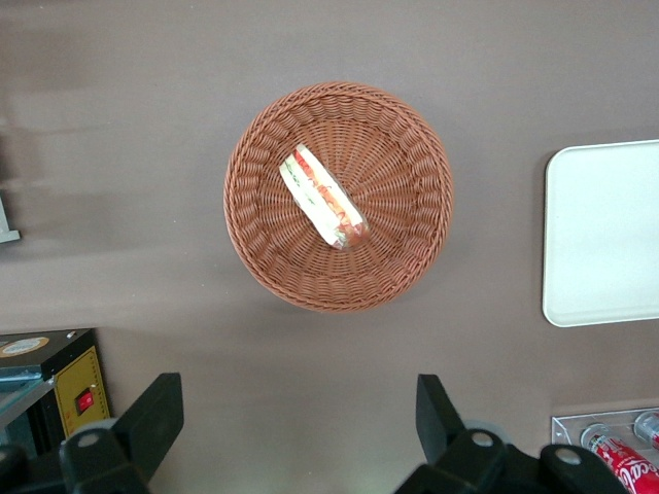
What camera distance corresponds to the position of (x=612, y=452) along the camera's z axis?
0.585 meters

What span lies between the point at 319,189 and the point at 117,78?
313 mm

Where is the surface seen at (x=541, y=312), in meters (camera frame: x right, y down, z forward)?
(0.317, 0.091, 0.604)

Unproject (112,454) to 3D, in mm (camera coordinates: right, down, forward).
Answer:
(-55, 51, 100)

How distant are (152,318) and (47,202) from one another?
0.217 m

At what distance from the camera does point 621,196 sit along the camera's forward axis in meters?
0.570

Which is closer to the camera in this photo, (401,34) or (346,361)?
(401,34)

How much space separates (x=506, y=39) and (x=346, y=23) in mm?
213

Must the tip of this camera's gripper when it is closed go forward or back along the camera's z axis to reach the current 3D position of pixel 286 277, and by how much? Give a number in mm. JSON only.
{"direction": "forward", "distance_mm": 387}

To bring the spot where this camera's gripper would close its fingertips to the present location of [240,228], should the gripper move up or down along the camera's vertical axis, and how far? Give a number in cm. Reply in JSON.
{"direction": "up", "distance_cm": 8.3}

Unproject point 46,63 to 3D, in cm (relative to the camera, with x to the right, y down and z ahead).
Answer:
(-37.3, -24.7, 51.9)

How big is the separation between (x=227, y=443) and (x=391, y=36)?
0.650 meters

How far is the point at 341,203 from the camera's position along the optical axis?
1.515 ft

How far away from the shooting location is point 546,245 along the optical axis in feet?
1.904

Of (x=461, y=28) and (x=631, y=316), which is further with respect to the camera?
(x=631, y=316)

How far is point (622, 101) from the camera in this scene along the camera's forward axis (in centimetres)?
54.4

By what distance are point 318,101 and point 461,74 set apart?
0.202m

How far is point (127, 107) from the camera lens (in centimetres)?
53.2

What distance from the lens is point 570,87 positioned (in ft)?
1.770

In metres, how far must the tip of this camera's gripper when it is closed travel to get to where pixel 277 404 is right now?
0.505

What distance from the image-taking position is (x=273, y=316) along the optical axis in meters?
0.596

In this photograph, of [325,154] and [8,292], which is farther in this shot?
[8,292]

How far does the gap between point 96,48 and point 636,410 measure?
0.961 metres

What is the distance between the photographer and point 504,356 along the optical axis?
0.618 metres

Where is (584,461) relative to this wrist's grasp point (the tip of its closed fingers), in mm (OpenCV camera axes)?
(71, -3, -71)
